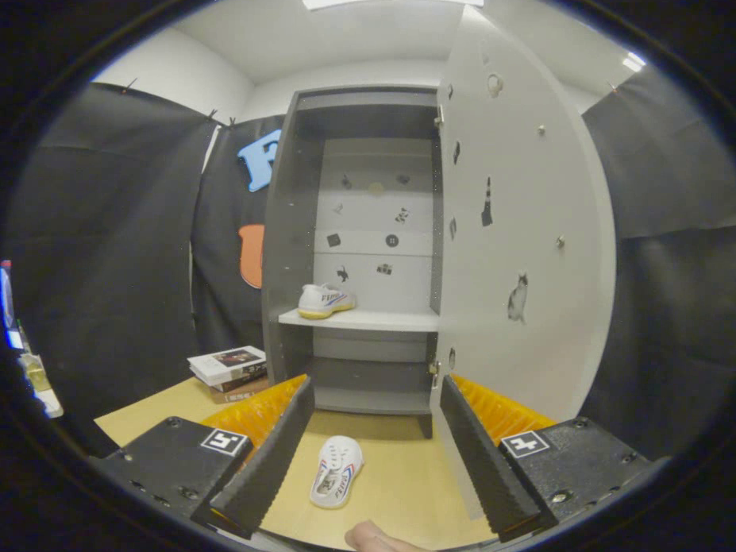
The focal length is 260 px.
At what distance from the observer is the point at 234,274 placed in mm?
965

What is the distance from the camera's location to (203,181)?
0.967 metres

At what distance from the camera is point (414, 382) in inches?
22.88

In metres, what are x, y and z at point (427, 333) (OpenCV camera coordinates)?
(0.170, 0.188, 0.704)

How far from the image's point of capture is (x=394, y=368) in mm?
669

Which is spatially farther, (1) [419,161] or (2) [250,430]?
(1) [419,161]

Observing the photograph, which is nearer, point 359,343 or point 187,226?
point 359,343

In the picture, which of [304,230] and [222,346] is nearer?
[304,230]

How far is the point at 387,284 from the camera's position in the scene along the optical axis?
72.6cm

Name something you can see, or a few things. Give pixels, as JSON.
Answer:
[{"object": "wooden worktop", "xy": [408, 482]}]

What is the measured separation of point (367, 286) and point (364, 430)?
462mm

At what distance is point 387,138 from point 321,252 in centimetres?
47.5

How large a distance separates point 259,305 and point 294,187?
1.944ft

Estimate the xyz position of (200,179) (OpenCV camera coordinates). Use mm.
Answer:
(-819, -537, 957)

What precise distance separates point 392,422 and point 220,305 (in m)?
0.864

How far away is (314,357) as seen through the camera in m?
0.725

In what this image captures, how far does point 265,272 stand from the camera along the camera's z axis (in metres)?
0.491

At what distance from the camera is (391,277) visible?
0.725m
